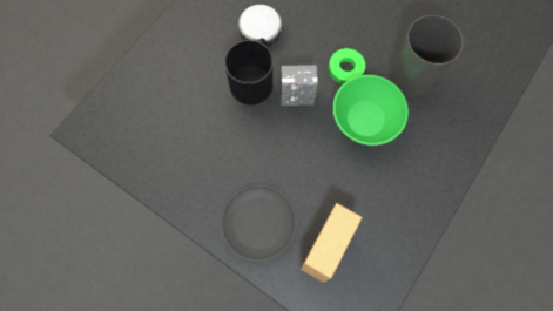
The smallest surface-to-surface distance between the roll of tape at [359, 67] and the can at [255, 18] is 12 centimetres.
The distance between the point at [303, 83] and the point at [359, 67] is 16 centimetres.
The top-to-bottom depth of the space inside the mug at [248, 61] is 10 centimetres.
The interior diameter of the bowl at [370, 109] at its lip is 13 centimetres.
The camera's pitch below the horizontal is 74 deg.
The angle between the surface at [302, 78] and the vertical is 88 deg.
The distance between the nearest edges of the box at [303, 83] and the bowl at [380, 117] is 4 centimetres.
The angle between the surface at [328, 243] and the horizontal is 0 deg.
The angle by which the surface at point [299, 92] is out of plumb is 0 deg.
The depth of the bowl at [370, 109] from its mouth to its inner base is 5 centimetres.
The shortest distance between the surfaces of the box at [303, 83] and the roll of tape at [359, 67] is 4 centimetres.
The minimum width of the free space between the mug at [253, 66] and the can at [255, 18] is 2 centimetres.
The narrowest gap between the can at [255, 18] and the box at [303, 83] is 9 centimetres.
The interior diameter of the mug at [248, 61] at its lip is 8 centimetres.
